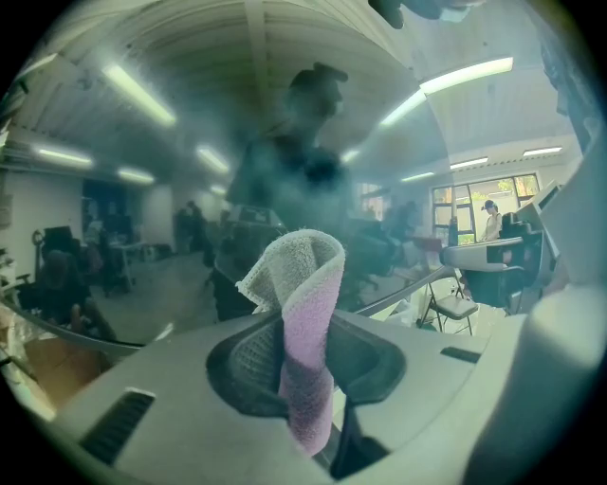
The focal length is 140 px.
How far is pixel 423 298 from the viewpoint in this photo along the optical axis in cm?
131.4

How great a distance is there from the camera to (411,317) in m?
1.218

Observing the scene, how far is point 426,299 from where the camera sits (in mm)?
1282

